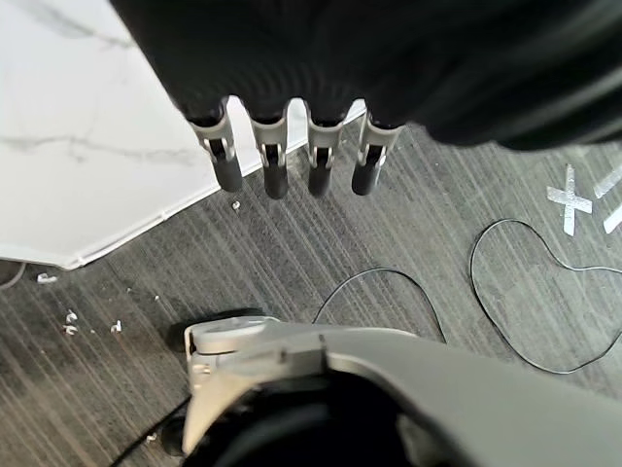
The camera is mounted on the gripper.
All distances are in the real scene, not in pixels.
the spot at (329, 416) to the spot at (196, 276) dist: 54.0 cm
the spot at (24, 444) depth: 54.2 cm
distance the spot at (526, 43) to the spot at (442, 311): 73.7 cm
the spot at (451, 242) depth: 71.5 cm
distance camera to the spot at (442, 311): 70.6 cm
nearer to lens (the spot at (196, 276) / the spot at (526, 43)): the spot at (526, 43)
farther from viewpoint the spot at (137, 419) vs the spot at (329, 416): the spot at (137, 419)
